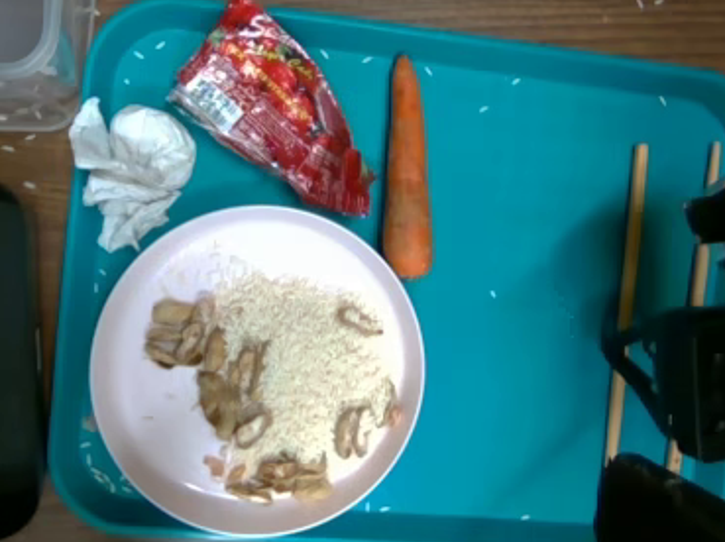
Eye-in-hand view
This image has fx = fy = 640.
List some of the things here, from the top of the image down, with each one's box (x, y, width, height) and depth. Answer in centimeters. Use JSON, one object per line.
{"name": "orange carrot", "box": [383, 55, 51, 224], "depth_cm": 35.7}
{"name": "crumpled white tissue", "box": [69, 98, 127, 153], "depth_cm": 33.2}
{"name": "white plate", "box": [90, 206, 334, 330], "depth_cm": 36.1}
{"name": "white rice", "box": [216, 273, 183, 202], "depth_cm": 36.7}
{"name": "brown food slice", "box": [151, 298, 44, 28], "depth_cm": 36.2}
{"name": "brown food slice", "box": [336, 302, 47, 34], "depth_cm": 36.9}
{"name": "brown food slice", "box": [175, 322, 29, 43], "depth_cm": 36.0}
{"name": "brown food slice", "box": [204, 328, 24, 45], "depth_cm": 36.1}
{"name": "brown food slice", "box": [196, 371, 44, 69], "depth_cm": 36.3}
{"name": "brown food slice", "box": [234, 405, 39, 45], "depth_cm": 36.4}
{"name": "brown food slice", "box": [334, 406, 26, 54], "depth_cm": 36.9}
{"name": "brown food slice", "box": [291, 475, 41, 26], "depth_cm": 36.7}
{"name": "brown food slice", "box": [226, 483, 47, 22], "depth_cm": 36.6}

